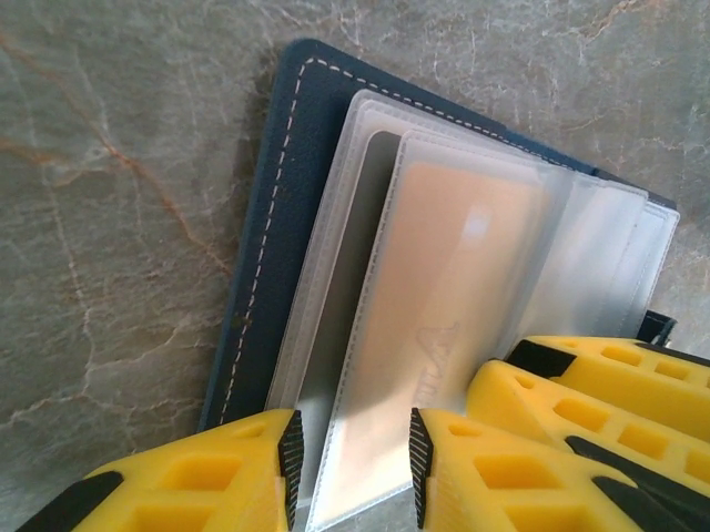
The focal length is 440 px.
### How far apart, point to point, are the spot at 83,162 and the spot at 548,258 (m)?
0.11

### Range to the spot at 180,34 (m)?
0.07

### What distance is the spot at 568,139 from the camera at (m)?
0.12

